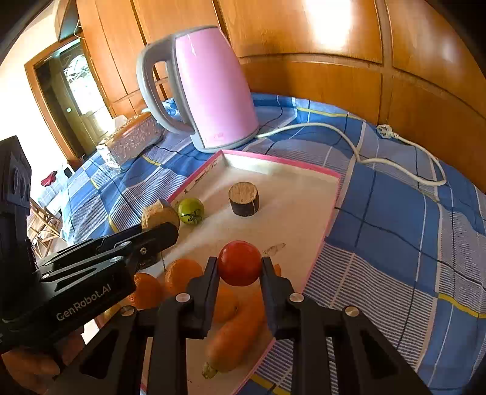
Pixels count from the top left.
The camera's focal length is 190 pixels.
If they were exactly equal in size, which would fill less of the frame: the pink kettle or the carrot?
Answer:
The pink kettle
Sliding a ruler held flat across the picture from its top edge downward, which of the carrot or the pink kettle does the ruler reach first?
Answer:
The pink kettle
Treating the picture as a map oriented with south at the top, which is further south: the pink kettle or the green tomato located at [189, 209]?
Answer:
The pink kettle
